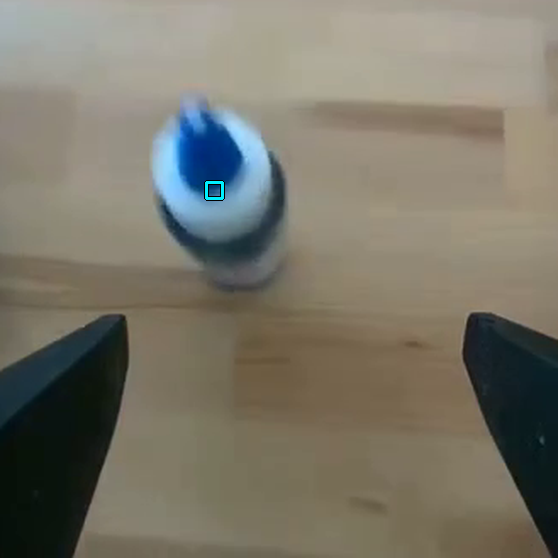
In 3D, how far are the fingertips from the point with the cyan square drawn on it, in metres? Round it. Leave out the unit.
0.05

